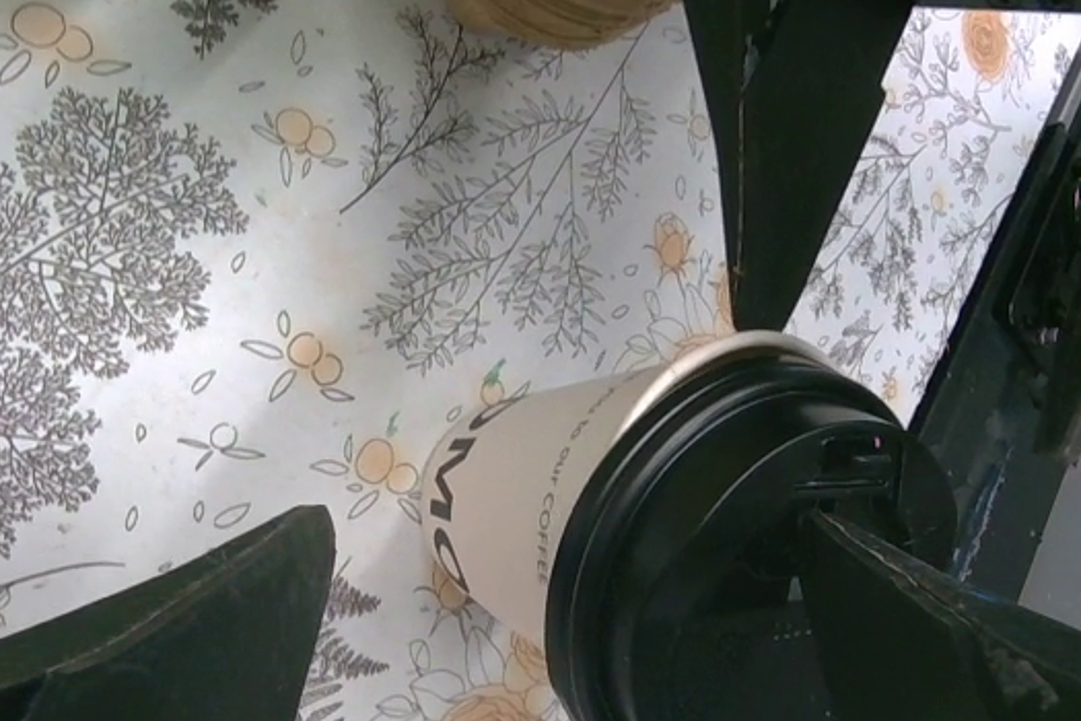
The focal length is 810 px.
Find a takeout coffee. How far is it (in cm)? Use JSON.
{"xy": [614, 516], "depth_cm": 13.5}
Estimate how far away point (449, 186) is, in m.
0.245
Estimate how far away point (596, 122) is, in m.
0.273
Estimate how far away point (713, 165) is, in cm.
30.2
